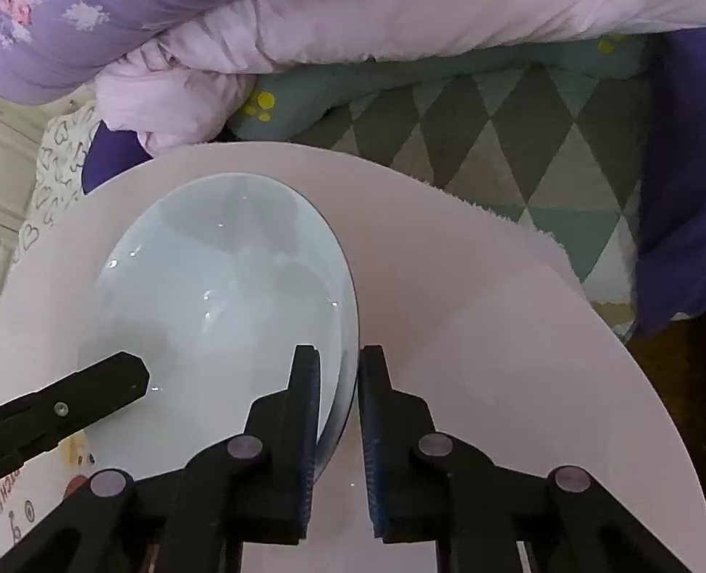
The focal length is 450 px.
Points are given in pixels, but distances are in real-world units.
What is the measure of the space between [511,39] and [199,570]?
0.440 metres

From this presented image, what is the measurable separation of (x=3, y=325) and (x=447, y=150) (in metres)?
0.530

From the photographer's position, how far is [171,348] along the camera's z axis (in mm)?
163

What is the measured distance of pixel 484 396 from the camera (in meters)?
0.150

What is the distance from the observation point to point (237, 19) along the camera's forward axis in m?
0.416

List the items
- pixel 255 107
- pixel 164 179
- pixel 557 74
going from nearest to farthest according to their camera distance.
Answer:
pixel 164 179 < pixel 557 74 < pixel 255 107

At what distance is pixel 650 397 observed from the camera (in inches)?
4.86

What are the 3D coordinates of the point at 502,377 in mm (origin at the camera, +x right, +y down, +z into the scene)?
(52, 32, 149)

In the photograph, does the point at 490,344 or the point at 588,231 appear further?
the point at 588,231

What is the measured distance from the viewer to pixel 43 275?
0.298 metres

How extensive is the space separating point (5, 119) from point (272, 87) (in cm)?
159.8

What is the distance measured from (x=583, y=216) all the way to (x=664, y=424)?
373mm

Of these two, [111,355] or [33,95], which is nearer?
[111,355]

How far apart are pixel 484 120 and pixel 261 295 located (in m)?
0.463

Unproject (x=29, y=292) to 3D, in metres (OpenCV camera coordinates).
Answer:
(-0.270, 0.012, 0.305)

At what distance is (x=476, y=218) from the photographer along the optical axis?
0.553 ft

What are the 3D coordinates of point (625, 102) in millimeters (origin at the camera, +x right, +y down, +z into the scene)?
(339, -216, 441)

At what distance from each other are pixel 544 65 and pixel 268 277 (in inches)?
20.81

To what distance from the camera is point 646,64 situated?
1.307 feet

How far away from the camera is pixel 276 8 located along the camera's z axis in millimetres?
400

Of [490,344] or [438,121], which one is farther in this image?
[438,121]

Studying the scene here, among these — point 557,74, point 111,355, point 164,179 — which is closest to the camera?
point 111,355

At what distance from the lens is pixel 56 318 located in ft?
0.895
